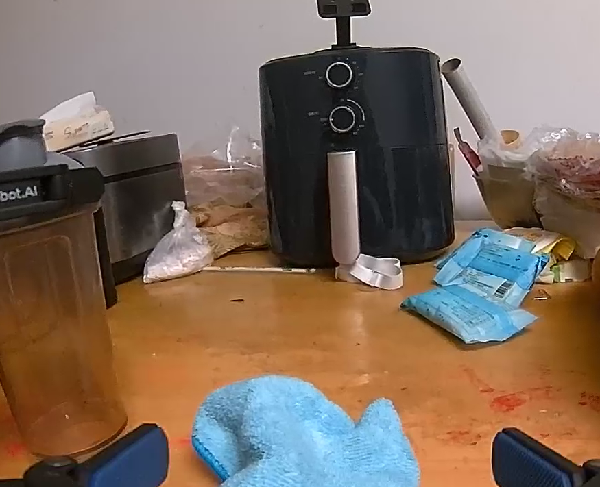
Give the depth of the crumpled light blue microfibre cloth located at [302, 482] relative to the camera. I need it in m.
Looks like 0.188 metres.
How much distance separates the camera from the worn wooden table located at [308, 352] in m?
That's 0.436 metres.
quick q: the grey flip-top lid located at [16, 149] farther from cam than pixel [324, 207]? Answer yes or no.
no
Determine whether pixel [28, 91] is positioned farther from the camera than pixel [381, 461]. Answer yes or no.
yes
